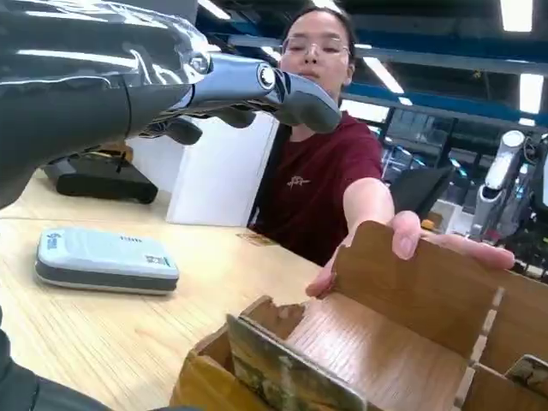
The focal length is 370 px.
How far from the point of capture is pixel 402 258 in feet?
0.73

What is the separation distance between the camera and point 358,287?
24.2 cm

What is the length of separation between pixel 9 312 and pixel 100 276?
0.227 ft

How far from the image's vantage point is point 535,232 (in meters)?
1.54

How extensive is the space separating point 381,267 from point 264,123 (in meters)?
0.45

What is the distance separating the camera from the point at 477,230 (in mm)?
1627

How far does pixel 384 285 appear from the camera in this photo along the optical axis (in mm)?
234

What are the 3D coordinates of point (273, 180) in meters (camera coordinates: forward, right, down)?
(0.839, -0.002, -0.057)

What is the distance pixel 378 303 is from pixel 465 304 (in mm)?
48

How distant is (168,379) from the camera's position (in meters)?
0.22

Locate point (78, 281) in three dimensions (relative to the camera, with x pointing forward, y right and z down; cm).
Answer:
(28.0, -15.6, 6.0)

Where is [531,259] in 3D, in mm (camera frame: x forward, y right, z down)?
(1539, 1031, 219)

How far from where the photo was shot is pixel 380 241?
23.4cm

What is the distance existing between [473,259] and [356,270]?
0.218 ft

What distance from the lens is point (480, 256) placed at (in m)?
0.21

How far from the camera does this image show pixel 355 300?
0.24 meters
